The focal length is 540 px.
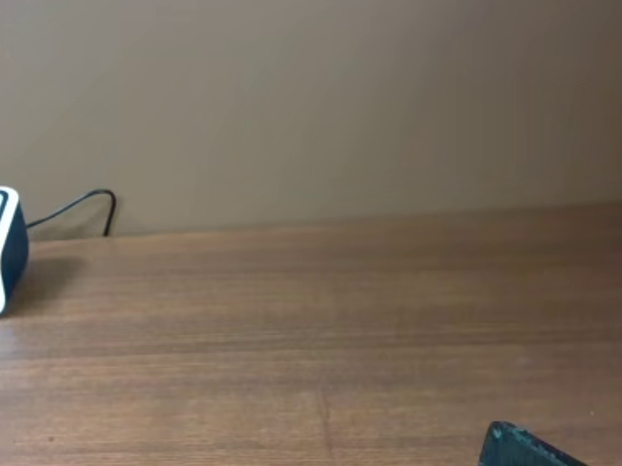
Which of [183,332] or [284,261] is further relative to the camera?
[284,261]

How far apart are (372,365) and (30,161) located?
0.43m

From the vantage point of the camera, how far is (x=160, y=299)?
48.2 centimetres

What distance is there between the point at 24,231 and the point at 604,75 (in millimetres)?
628

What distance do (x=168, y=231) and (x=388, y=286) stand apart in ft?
0.89

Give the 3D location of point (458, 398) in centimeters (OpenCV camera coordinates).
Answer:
(9.6, 11.1, 37.6)

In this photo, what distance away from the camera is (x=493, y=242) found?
23.26 inches

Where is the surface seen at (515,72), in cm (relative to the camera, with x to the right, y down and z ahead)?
(20.9, -16.8, 60.9)

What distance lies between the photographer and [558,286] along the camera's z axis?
20.27 inches

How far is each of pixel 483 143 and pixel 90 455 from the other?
517mm

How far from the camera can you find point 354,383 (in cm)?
38.5

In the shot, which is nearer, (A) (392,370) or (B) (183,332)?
(A) (392,370)

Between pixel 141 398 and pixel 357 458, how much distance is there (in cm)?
15.1

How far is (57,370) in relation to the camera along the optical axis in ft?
1.26

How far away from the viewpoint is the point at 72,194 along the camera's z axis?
1.928 feet

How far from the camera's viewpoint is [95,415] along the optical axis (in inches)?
13.59

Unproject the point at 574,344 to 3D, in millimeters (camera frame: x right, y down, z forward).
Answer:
(194, 84, 435)

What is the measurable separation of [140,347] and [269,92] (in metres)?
0.30

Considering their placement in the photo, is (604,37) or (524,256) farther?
(604,37)

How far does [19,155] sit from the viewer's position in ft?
1.83

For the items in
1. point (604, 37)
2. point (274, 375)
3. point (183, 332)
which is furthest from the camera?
point (604, 37)

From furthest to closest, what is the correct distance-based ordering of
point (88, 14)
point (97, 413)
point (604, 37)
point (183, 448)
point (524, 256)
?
point (604, 37), point (524, 256), point (88, 14), point (97, 413), point (183, 448)

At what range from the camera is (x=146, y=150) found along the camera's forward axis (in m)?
0.58
